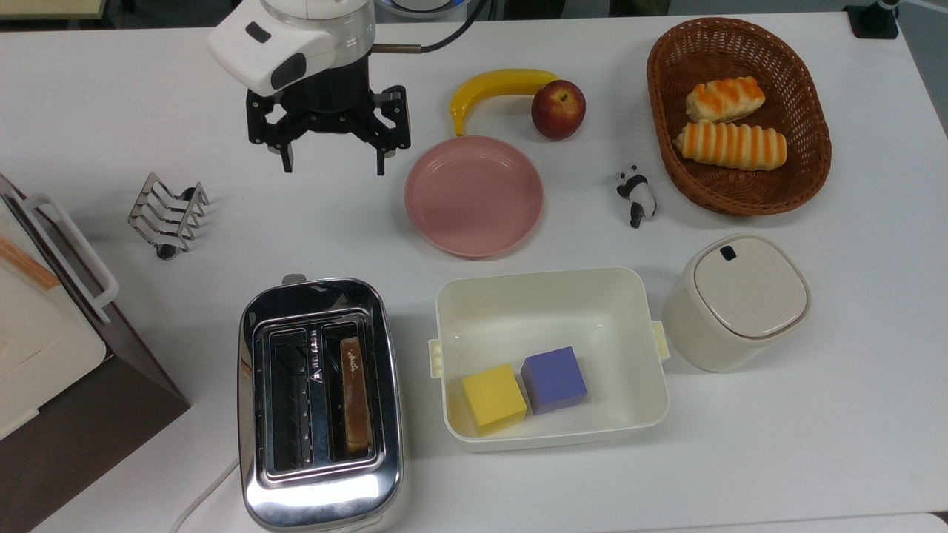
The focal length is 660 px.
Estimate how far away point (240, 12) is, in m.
0.493
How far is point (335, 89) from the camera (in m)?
0.548
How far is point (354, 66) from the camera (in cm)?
54.0
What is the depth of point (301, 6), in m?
0.470
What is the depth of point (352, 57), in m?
0.521
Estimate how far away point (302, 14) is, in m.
0.477
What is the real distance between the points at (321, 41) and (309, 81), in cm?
5.6
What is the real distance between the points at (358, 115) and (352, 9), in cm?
13.1
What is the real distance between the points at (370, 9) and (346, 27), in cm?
2.7
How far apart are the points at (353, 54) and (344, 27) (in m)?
0.029
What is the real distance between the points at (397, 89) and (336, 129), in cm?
7.0
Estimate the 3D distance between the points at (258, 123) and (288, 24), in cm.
14.5
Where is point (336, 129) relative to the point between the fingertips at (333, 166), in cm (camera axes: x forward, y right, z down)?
-6.1, 1.6, -2.6
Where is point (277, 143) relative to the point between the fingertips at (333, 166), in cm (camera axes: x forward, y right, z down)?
-5.2, -4.3, -1.4
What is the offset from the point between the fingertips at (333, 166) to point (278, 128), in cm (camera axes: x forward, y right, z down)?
-4.6, -4.4, -3.0
